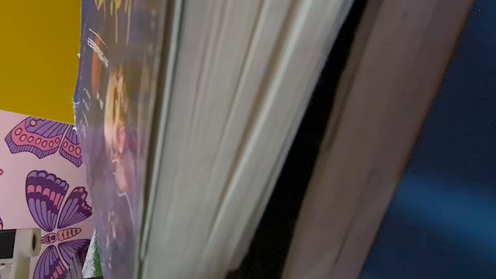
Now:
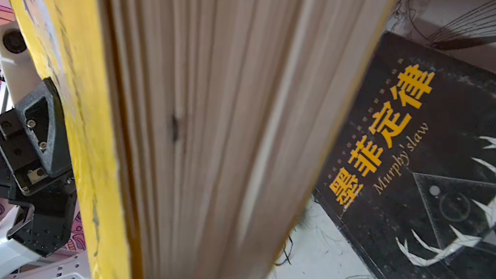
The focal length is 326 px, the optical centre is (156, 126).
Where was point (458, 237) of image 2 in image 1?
out of view
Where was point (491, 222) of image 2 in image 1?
out of view
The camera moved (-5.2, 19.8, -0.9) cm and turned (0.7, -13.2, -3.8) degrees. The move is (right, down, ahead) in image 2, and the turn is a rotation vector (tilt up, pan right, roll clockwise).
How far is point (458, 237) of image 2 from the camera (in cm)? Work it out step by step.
In image 1: out of view, so can't triangulate
Depth ≈ 19.6 cm
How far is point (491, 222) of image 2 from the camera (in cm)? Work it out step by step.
In image 1: out of view, so can't triangulate
Depth ≈ 18.3 cm
